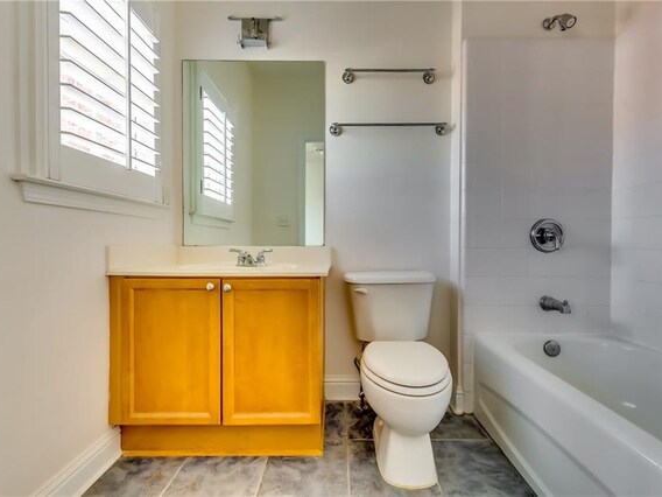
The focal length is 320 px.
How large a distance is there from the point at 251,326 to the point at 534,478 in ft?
3.98

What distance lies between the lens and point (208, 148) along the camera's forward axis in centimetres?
184

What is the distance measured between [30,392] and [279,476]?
884 millimetres

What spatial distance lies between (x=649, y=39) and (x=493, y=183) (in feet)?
2.99

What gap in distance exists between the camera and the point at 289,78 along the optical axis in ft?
5.92

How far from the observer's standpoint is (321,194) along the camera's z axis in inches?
71.7

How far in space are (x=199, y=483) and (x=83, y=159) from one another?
127cm

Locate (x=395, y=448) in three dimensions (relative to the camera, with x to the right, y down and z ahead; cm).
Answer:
(25, 77, 121)

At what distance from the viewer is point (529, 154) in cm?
165

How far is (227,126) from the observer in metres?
1.83

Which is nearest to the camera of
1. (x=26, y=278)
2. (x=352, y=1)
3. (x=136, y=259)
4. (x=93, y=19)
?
(x=26, y=278)

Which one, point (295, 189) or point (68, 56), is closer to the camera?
point (68, 56)

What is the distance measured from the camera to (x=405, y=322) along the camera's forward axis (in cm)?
162

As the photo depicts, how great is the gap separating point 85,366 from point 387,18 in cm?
222

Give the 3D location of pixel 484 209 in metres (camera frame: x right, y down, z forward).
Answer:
(0.81, -0.21, 1.66)

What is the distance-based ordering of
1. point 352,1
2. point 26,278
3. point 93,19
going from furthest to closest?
1. point 352,1
2. point 93,19
3. point 26,278

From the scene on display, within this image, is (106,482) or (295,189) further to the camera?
(295,189)

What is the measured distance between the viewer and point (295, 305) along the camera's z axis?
1.33m

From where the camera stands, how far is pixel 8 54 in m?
0.92

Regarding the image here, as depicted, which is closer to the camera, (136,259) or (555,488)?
(555,488)

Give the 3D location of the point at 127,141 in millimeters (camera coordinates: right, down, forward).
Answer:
(-861, -453, 1365)

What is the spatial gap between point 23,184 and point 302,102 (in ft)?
4.26

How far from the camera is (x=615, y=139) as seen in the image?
5.28ft
